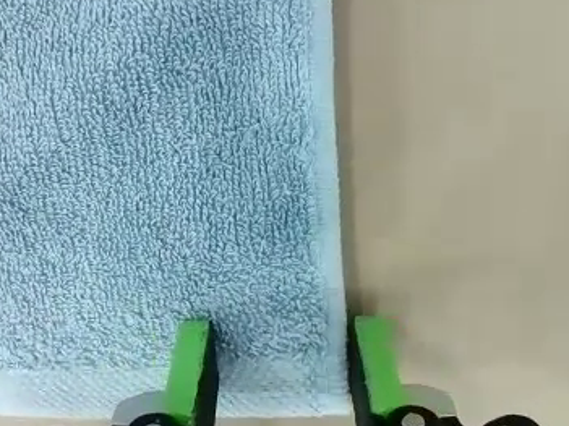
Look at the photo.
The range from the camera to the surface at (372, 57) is 13.0 centimeters.
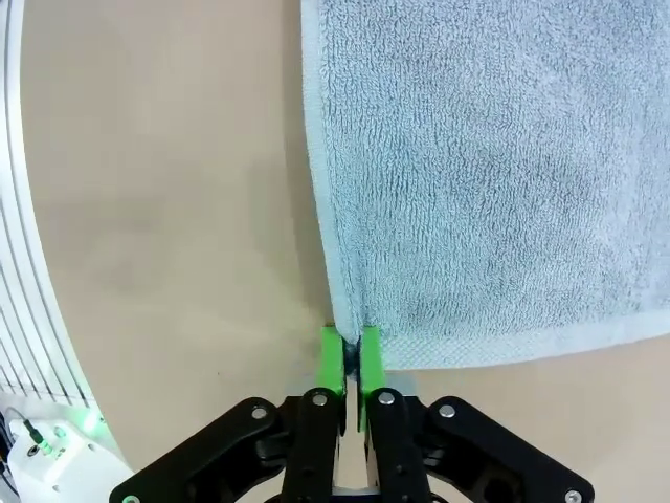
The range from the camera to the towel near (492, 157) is 13.1 centimeters.
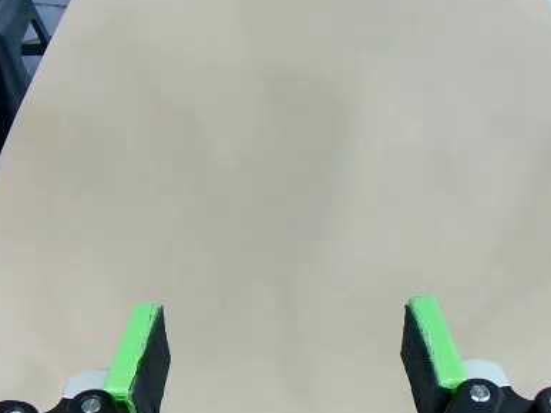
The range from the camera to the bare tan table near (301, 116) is 45.6 centimeters.
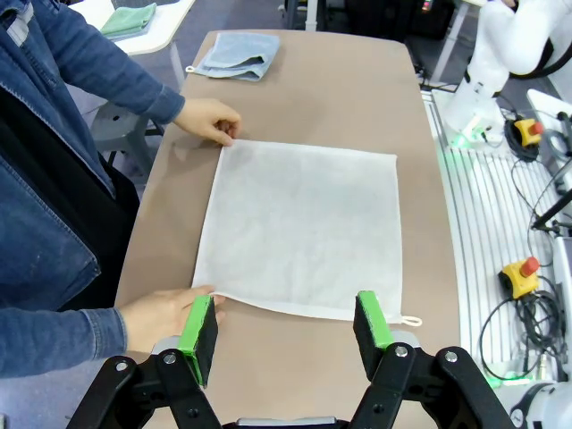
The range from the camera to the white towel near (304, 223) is 57.2 centimeters.
